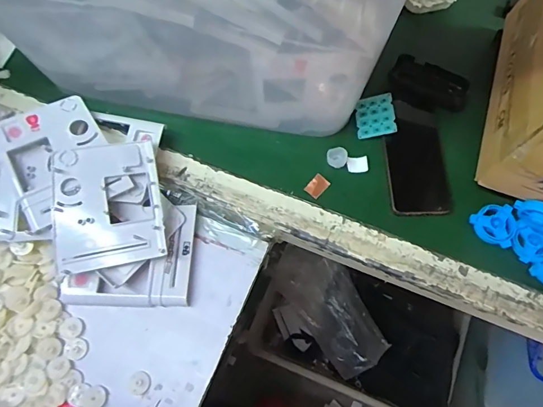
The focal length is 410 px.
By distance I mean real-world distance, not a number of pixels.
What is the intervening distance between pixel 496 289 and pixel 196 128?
0.414 m

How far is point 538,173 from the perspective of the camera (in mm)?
432

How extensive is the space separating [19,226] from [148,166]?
0.509 feet

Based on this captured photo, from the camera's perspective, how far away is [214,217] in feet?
1.665

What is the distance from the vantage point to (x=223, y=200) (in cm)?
51.1

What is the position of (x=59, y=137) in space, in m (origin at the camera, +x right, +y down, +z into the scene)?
(-0.248, -0.077, 0.491)

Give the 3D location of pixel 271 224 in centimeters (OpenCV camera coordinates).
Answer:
(0.0, 2.6, 50.1)

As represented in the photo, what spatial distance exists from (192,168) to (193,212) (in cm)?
5.9

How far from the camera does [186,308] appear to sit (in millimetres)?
476

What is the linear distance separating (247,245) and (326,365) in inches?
26.14

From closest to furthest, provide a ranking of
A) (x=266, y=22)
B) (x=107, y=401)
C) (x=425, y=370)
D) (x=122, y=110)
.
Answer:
(x=266, y=22) → (x=107, y=401) → (x=122, y=110) → (x=425, y=370)

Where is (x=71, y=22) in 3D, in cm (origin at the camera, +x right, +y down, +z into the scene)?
(-22.5, -20.4, 47.1)

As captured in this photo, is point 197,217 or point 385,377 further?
point 385,377

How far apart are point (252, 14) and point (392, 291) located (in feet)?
2.392

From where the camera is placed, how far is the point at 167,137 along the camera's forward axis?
0.522 meters

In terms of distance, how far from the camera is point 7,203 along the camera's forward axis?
1.576 feet

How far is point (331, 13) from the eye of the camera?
1.229 ft

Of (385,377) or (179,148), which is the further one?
(385,377)

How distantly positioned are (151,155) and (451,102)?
403 millimetres

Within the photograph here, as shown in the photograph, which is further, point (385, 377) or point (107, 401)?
point (385, 377)

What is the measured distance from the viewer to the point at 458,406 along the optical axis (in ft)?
3.337

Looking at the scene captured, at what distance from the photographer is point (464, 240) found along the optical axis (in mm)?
504

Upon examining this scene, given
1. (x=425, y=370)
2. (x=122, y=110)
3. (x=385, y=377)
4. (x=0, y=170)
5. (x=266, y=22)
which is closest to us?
(x=266, y=22)
